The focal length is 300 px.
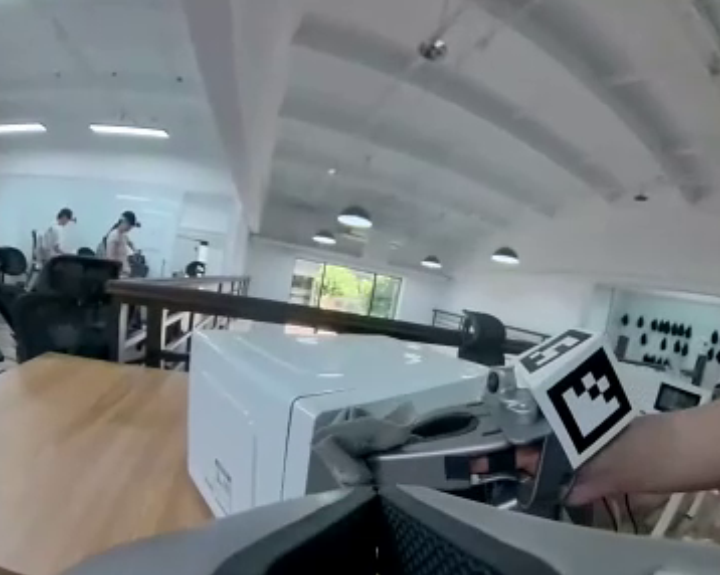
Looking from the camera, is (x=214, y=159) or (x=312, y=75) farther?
(x=214, y=159)

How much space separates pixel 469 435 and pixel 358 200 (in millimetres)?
5762

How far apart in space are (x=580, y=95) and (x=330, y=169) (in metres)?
3.803

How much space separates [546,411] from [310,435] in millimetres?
170

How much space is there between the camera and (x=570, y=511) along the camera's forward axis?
0.577 feet

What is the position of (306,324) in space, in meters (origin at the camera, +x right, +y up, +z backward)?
(-0.188, -0.129, -1.056)

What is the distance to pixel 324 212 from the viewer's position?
5817mm

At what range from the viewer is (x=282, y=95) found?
11.288ft

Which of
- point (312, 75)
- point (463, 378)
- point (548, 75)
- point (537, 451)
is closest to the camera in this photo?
point (537, 451)

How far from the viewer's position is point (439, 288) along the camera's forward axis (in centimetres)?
579.0

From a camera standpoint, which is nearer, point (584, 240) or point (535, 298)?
point (584, 240)

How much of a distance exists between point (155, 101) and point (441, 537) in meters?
5.319

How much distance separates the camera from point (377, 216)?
5850 millimetres

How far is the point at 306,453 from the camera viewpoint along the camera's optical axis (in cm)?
21.7

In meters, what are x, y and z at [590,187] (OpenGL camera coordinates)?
(3.580, 1.690, -4.056)

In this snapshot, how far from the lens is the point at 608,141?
9.857 ft

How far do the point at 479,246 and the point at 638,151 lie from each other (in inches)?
127.66

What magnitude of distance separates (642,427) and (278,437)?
0.993 feet

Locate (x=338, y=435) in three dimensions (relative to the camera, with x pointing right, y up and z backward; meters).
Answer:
(-0.016, -0.101, -0.194)

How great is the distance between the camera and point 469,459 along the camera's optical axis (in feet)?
0.581

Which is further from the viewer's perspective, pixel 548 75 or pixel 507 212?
pixel 507 212

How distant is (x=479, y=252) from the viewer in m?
5.770

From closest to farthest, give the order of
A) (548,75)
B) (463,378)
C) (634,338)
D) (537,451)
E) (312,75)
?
(537,451) → (463,378) → (548,75) → (312,75) → (634,338)
